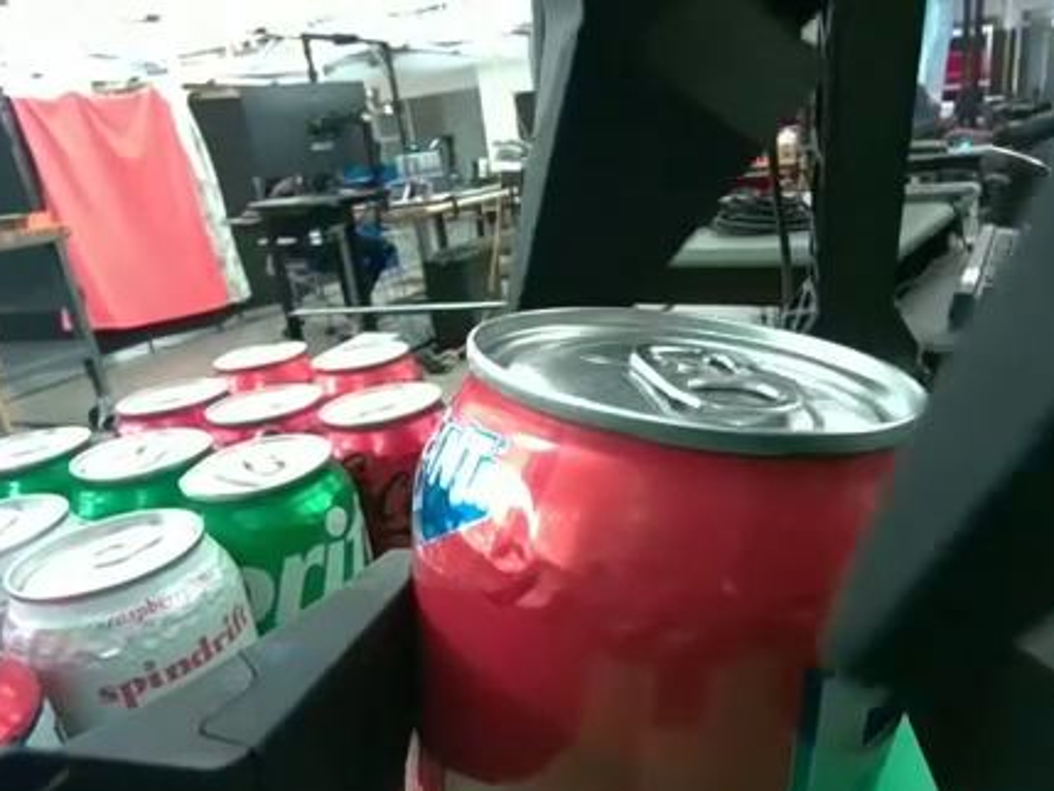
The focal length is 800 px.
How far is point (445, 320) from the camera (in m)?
4.212
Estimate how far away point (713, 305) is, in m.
0.856
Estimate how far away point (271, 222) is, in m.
3.894
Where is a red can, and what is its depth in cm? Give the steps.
Pixel: (281, 364)
Edge pixels: (218, 373), (307, 359)
Apparent size = sqrt((307 - 218)^2 + (373 - 359)^2) = 90 px
True size: about 5.1 cm
Distance from the camera = focal length * true size / apparent size = 800 * 5.1 / 90 = 45.3 cm
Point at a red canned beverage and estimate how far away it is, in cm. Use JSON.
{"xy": [168, 406], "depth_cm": 39.0}
